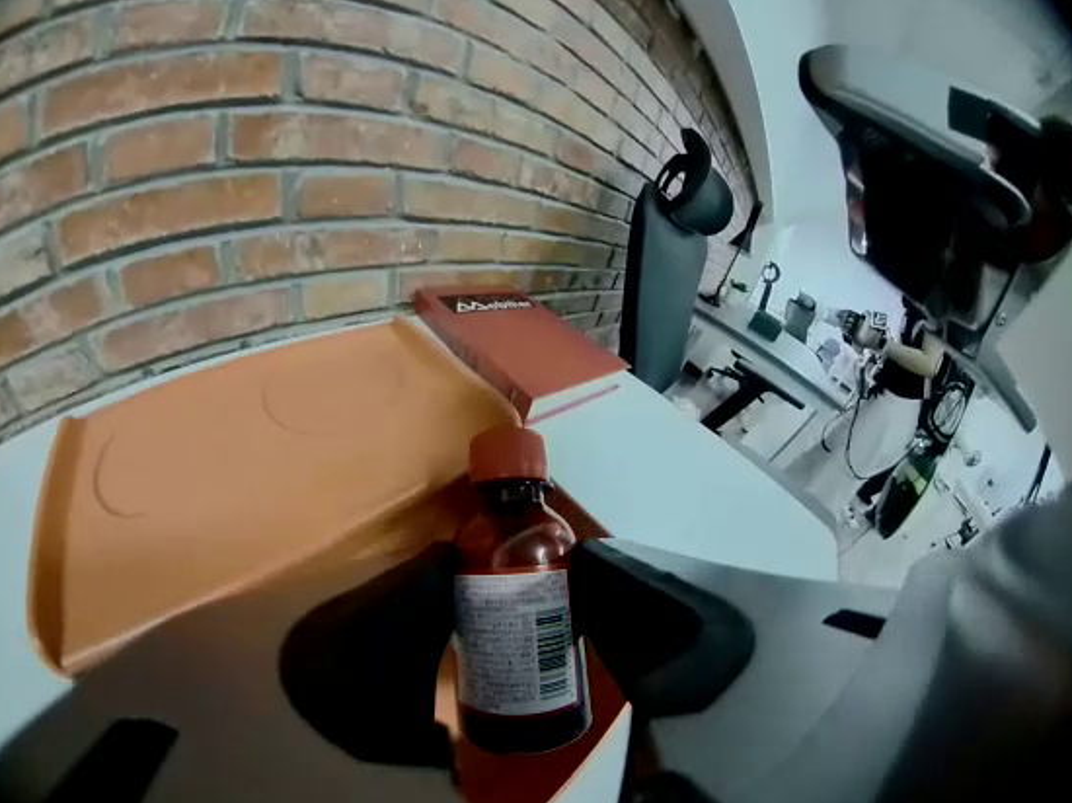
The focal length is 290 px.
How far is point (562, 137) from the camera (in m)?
0.36
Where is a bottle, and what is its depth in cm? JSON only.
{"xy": [519, 653], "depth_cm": 7.1}
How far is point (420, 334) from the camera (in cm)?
19.3
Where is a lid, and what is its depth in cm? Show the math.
Position in the image: (501, 453)
Edge pixels: (471, 455), (545, 450)
Apparent size = √((545 - 471)² + (455 - 450)²) = 74 px
Real size ≈ 2.6 cm
Distance = focal length × real size / apparent size = 290 × 2.6 / 74 = 10.2 cm
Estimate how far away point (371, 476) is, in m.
0.12
